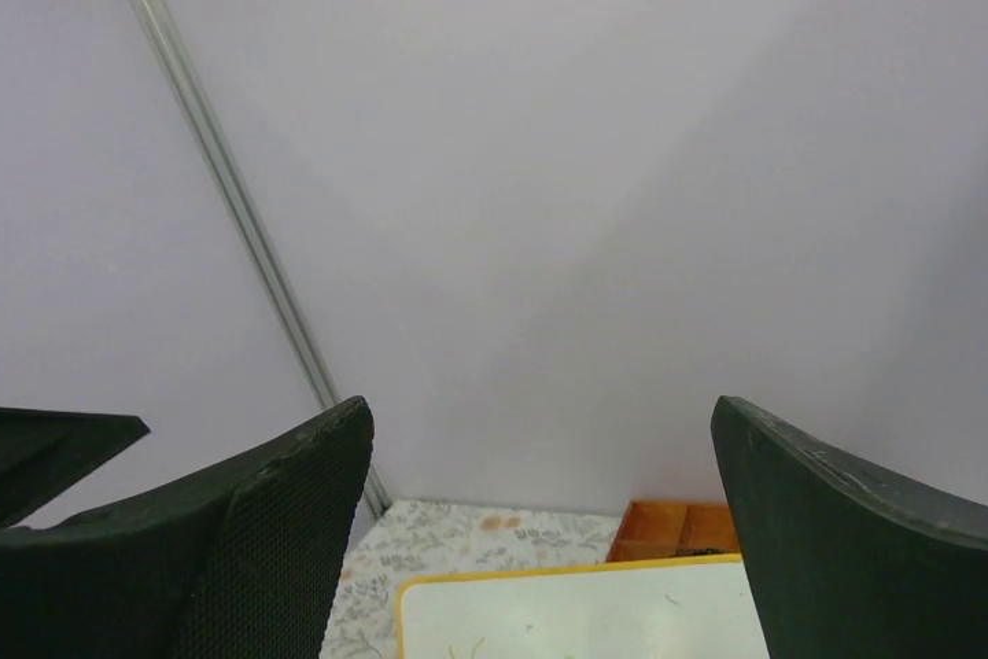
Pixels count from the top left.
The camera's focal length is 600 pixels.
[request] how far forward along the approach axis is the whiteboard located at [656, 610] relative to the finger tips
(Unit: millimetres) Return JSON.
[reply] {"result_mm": 60}
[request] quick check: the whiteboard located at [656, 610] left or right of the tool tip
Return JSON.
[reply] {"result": "right"}
